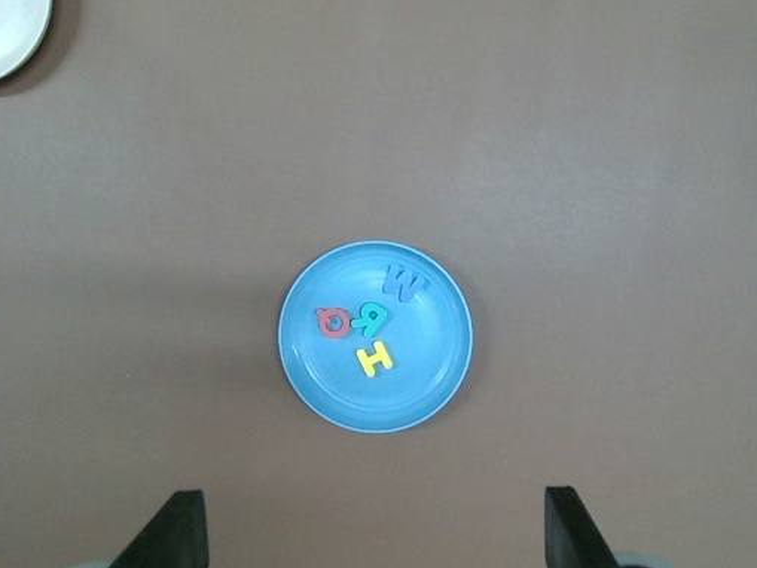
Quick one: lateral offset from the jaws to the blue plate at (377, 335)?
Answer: 0.025 m left
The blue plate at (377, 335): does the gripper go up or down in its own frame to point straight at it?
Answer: down
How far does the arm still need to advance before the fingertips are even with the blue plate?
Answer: 0.437 m
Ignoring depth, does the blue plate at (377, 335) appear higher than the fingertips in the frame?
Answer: yes
